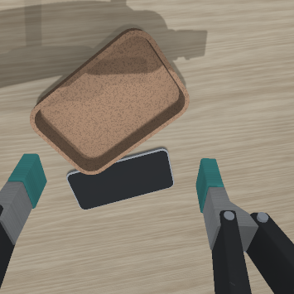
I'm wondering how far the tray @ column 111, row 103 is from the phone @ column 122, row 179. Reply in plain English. Best guess: 117 millimeters.
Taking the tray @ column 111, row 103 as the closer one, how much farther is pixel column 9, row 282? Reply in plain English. Pixel column 9, row 282 sits 136 millimeters further back.
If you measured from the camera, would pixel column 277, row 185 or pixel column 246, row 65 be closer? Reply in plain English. That's pixel column 246, row 65.
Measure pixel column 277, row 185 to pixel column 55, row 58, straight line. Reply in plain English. roughly 398 millimeters
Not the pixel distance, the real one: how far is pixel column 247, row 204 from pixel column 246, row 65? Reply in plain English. approx 248 millimeters
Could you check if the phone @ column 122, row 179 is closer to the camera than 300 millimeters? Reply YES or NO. NO.
